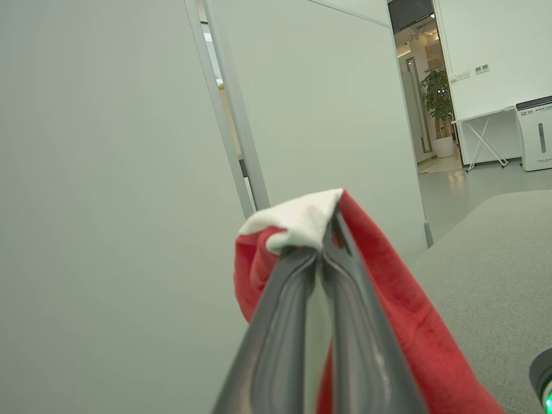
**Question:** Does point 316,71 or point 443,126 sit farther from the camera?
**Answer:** Point 443,126

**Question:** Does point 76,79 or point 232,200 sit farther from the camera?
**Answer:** Point 232,200

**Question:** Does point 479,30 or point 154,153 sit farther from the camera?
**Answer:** Point 479,30

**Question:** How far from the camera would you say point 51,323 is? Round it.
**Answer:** About 51 centimetres

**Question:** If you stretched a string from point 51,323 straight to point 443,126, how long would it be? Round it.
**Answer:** About 525 centimetres

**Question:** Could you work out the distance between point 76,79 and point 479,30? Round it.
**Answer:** About 390 centimetres

